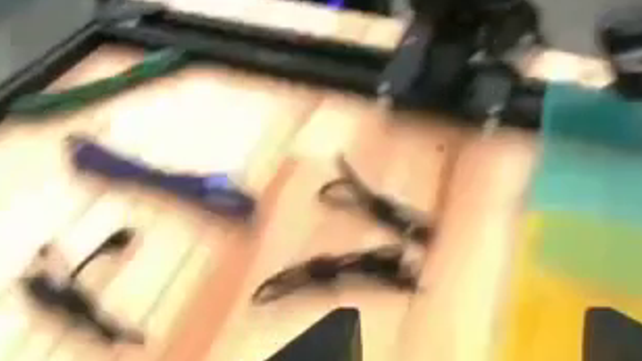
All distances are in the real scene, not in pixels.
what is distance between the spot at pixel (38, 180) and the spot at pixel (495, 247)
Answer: The spot at pixel (38, 180) and the spot at pixel (495, 247) sit about 14.5 in from each other.
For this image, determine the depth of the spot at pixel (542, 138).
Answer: The camera's distance to the spot at pixel (542, 138) comes out to 23.8 in.
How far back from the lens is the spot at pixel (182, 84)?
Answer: In this image, the depth of the spot at pixel (182, 84) is roughly 27.7 in.
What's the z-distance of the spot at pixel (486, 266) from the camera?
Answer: The camera sees the spot at pixel (486, 266) at a depth of 19.6 in.
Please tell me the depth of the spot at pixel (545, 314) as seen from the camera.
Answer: Measured from the camera, the spot at pixel (545, 314) is 17.9 in away.
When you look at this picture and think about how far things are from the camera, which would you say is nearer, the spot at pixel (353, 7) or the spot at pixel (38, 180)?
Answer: Checking the spot at pixel (353, 7) against the spot at pixel (38, 180), the one with less depth is the spot at pixel (38, 180).
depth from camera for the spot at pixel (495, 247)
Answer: As far as I can tell, the spot at pixel (495, 247) is 20.3 in from the camera.
